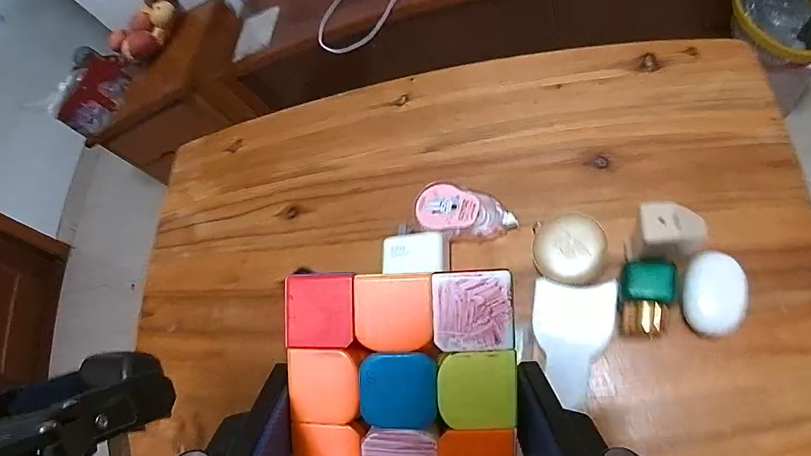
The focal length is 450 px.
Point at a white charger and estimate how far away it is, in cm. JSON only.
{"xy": [413, 253], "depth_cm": 31.6}
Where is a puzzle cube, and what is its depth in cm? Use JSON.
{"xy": [398, 383], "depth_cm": 9.6}
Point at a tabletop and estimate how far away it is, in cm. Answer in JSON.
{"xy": [328, 176], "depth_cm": 40.6}
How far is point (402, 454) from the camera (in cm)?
9.5
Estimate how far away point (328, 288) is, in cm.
10.0
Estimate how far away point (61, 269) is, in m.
1.788
